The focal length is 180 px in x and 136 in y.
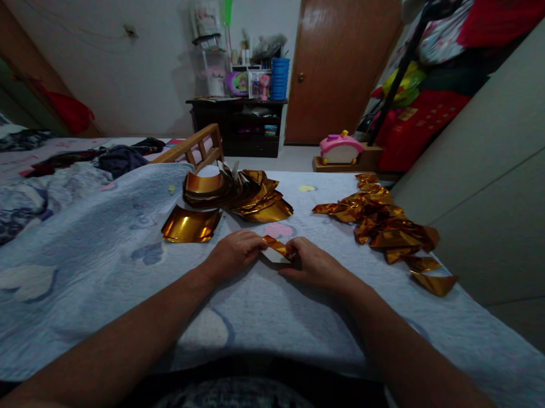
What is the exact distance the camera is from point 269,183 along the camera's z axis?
53.1 cm

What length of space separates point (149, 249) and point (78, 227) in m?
0.139

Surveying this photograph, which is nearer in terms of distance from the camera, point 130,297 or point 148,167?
point 130,297

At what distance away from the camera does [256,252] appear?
33.8cm

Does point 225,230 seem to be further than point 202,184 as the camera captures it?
No

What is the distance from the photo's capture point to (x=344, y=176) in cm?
66.1

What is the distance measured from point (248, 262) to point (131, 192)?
1.269ft

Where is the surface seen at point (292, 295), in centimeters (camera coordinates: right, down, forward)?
(3.2, 20.4, 30.5)

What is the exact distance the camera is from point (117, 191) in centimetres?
38.9

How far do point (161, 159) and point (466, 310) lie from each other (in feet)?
2.804

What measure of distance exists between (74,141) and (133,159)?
113.3cm

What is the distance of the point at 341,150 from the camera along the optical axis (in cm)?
114.8

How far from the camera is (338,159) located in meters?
1.185

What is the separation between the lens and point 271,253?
345 mm

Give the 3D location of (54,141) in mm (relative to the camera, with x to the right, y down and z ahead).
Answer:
(-1543, -589, 1093)

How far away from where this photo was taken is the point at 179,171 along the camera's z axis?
63.1 centimetres

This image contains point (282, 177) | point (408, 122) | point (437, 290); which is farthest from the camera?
point (408, 122)

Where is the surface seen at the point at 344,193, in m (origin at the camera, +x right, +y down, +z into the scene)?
(0.222, -0.045, 0.572)

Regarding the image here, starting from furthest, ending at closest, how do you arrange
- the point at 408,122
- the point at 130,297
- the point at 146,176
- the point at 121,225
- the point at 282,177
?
the point at 408,122, the point at 282,177, the point at 146,176, the point at 121,225, the point at 130,297

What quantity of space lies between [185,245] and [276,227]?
0.212 metres

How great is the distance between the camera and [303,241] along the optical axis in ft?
1.080

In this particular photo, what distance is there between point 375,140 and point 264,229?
115.4cm

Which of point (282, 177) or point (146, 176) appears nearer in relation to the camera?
point (146, 176)
